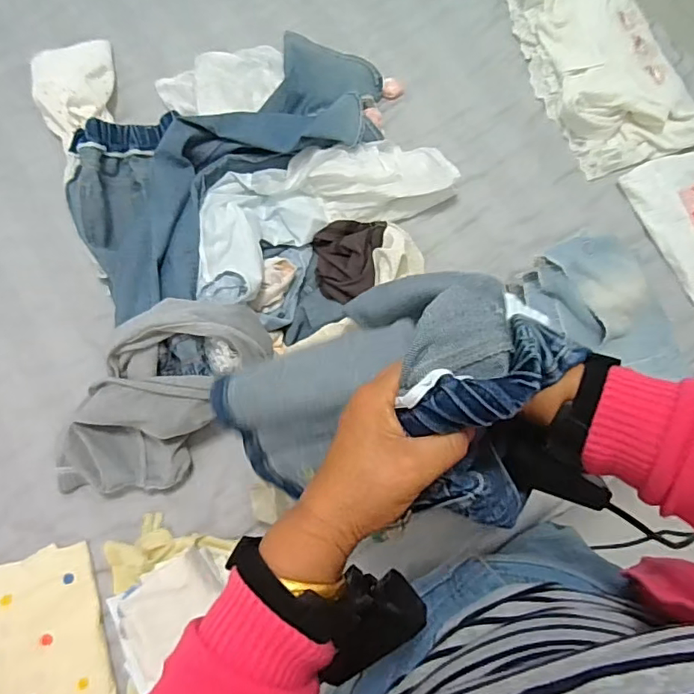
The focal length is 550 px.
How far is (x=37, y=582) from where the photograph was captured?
0.71m

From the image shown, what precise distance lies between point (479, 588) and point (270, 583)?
0.19 metres

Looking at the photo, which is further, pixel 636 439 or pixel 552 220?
pixel 552 220

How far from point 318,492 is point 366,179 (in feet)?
1.85

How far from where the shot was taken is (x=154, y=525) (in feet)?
2.45

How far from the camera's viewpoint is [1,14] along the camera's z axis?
0.91m

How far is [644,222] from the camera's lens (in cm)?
83.5

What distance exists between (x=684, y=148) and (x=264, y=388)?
2.653 ft

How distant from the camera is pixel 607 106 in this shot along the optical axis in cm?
84.9

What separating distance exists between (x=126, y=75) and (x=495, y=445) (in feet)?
2.77

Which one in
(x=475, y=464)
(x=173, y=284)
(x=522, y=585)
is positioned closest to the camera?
(x=475, y=464)

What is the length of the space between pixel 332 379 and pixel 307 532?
0.16 meters

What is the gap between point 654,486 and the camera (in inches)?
13.23

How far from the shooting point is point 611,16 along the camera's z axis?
34.48 inches

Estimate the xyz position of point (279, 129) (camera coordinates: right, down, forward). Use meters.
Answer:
(-0.095, -0.305, 0.755)

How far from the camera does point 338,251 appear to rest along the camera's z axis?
2.542 ft

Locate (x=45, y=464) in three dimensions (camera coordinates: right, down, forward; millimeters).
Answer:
(-405, 156, 750)

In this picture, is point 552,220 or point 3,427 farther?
point 552,220

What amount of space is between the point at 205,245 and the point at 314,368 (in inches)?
13.50

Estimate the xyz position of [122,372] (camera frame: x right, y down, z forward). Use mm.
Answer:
(-283, 31, 696)

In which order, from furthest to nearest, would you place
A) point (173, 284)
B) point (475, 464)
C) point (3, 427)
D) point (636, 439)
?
point (3, 427) > point (173, 284) > point (475, 464) > point (636, 439)

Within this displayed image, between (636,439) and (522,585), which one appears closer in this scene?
(636,439)

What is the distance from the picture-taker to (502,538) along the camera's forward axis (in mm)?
763
